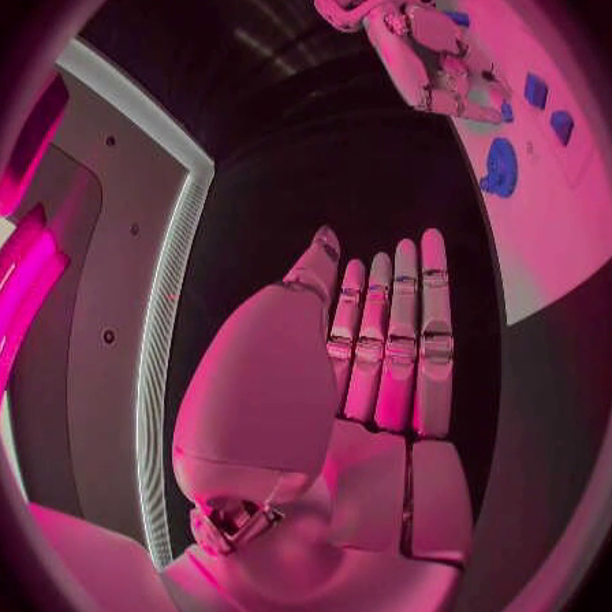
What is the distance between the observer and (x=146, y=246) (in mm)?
1131

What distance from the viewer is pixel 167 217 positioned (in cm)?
125.3

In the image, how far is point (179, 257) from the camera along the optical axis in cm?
133.4

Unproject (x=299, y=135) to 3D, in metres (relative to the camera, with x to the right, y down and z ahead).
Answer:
(-0.033, -0.739, 0.849)

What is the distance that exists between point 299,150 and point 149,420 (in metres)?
1.895

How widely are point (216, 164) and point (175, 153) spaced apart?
0.402 m

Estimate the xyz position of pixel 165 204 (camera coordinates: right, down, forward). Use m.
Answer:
(-1.191, -0.700, 1.230)

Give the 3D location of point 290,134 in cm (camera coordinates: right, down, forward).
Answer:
(-9.0, -78.9, 89.4)

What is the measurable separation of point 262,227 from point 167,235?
101.8 cm

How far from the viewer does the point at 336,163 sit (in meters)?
0.691

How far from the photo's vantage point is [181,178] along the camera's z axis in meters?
1.300

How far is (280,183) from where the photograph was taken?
86.1 cm

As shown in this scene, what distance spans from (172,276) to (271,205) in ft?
3.439

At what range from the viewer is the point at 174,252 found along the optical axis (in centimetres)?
129.8

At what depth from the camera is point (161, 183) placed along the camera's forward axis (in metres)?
1.172

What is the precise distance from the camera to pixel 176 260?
1.319m

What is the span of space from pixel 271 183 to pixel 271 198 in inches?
3.46
